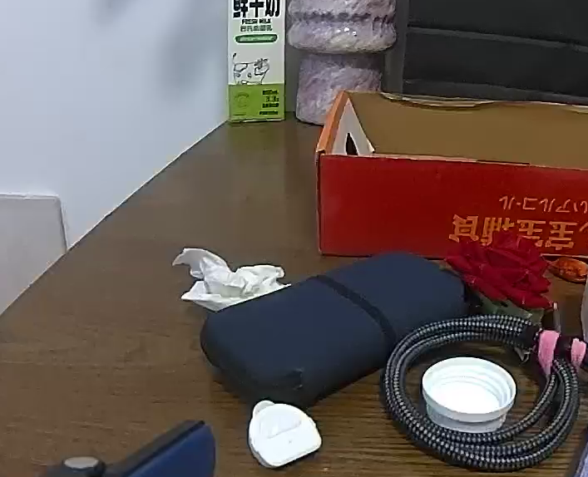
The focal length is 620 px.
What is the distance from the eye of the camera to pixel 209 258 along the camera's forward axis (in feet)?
1.207

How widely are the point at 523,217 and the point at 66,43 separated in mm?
803

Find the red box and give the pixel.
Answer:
[536, 207]

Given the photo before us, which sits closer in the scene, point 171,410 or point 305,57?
point 171,410

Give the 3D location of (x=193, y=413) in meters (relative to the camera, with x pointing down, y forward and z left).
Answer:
(0.079, 0.277, 0.048)

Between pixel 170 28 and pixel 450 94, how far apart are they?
0.427 metres

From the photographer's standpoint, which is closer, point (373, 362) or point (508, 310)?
point (373, 362)

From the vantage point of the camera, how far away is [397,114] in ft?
1.960

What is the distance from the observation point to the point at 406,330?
295 millimetres

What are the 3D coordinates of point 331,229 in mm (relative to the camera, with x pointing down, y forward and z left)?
(-6, 411, -25)

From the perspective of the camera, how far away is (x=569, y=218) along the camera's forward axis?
382 millimetres

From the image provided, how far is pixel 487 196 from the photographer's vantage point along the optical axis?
38.4 centimetres

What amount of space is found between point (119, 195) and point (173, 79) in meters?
0.219

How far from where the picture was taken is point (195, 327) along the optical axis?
347 mm

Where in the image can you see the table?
(103, 315)

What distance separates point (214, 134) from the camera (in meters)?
0.733

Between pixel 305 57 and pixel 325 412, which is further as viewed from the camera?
pixel 305 57

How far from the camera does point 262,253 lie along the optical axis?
432 millimetres

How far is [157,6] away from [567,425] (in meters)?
0.823

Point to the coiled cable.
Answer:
(560,405)
